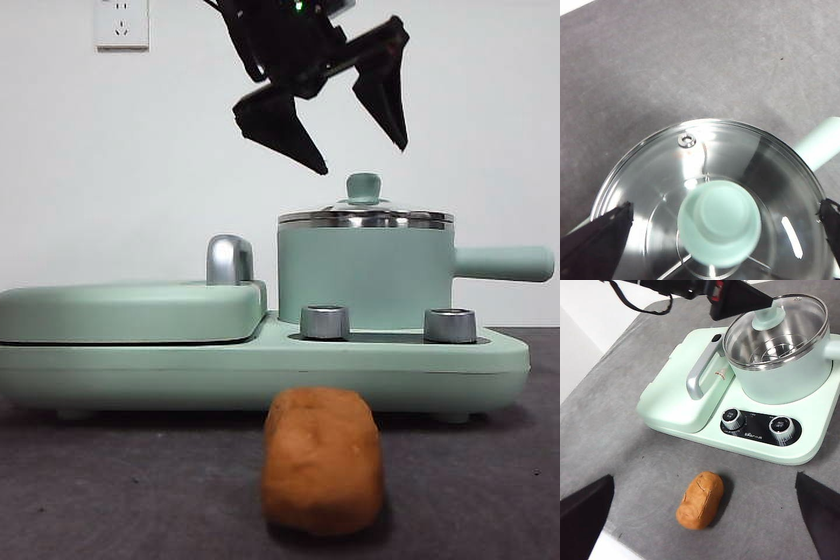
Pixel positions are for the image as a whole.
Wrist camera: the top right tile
The fingertips would draw level with the mint-green knob at (720, 223) after a forward move of 0.4 inches.
The vertical component of the mint-green knob at (720, 223)'s offset from the gripper axis, in the wrist image, is 0.6 inches down.
To line the gripper up with the mint-green knob at (720, 223), it needs to move 0.2 inches left.
